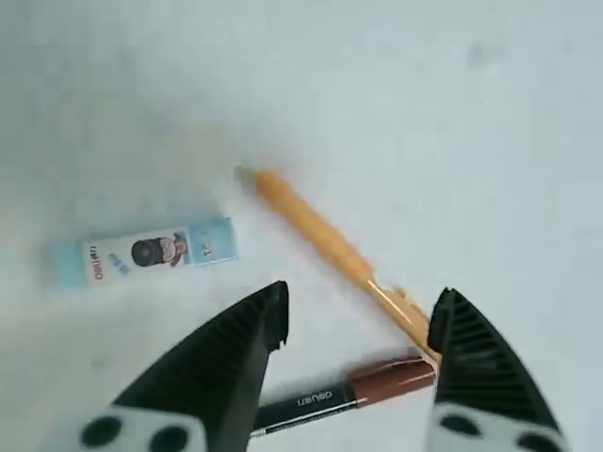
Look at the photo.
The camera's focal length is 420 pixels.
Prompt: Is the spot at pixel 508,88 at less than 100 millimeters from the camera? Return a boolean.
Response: false

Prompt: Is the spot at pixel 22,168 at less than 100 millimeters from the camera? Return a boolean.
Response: false

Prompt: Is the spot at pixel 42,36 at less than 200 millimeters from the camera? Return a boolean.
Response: true

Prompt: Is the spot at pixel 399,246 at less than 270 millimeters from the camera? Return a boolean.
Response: true

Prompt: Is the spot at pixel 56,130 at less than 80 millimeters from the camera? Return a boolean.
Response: false

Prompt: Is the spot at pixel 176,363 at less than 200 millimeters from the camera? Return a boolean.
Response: true

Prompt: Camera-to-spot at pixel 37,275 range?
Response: I'd estimate 150 millimeters.

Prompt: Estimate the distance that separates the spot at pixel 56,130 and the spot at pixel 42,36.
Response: roughly 31 millimeters

